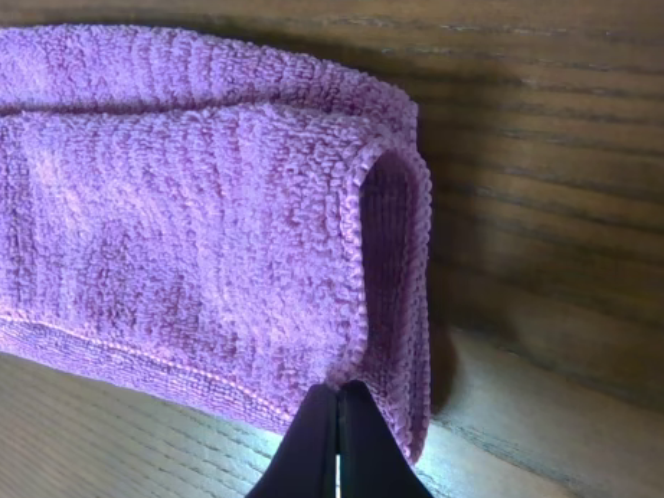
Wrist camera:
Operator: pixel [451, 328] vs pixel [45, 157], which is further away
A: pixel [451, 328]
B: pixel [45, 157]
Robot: B
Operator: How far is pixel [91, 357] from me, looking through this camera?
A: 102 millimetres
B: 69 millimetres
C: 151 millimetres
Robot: C
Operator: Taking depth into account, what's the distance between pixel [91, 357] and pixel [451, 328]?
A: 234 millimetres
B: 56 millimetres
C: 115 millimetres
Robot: C
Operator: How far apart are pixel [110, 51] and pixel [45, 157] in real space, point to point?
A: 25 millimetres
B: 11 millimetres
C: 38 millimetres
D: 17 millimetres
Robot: C
